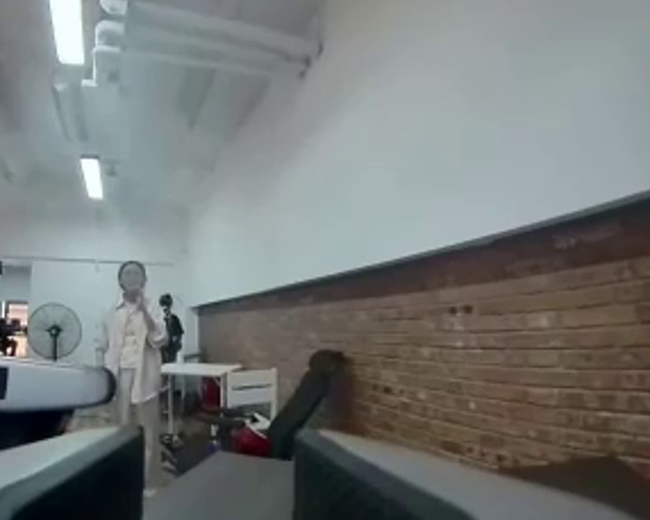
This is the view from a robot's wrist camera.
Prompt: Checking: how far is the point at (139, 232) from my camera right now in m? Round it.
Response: 4.9 m

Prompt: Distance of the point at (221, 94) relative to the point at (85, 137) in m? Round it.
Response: 1.3 m

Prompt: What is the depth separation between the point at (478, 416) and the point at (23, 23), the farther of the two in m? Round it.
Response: 0.4 m

